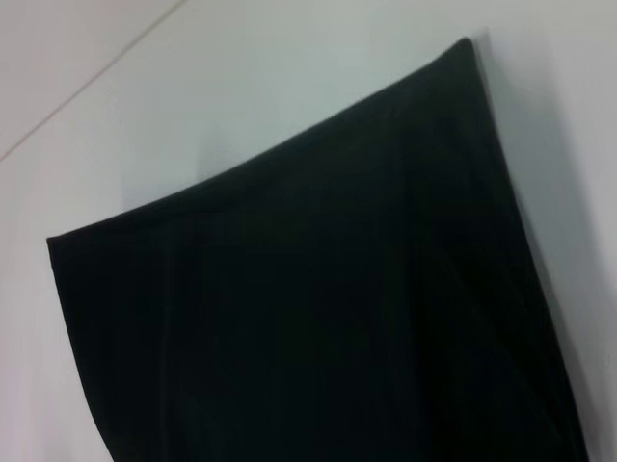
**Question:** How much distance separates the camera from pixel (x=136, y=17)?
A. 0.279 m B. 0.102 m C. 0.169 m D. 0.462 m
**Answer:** D.

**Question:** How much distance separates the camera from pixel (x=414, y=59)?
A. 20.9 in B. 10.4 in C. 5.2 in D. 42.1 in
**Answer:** B.

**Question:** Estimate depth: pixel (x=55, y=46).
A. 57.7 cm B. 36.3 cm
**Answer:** A.

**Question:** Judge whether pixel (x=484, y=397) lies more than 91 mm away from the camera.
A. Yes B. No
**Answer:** A.

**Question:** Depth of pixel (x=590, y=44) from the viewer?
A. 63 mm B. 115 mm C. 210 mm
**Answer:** C.

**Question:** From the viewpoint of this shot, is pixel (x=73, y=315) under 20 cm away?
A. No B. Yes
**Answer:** A.

